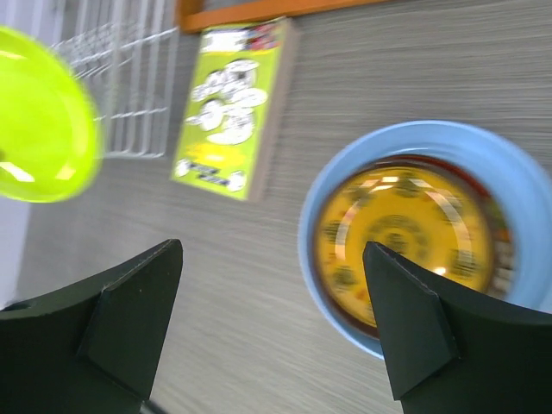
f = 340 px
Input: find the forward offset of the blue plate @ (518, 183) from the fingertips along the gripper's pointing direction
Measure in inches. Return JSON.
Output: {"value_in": 3.4}
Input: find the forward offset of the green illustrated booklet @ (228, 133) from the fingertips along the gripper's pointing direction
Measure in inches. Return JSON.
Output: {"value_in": 9.0}
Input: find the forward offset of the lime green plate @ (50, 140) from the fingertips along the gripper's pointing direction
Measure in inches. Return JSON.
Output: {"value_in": 6.2}
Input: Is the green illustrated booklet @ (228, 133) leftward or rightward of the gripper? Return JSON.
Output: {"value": "left"}
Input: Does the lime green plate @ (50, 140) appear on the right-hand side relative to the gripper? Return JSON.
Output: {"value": false}
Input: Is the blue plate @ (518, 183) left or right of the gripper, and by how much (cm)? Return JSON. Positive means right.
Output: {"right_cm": 17.6}
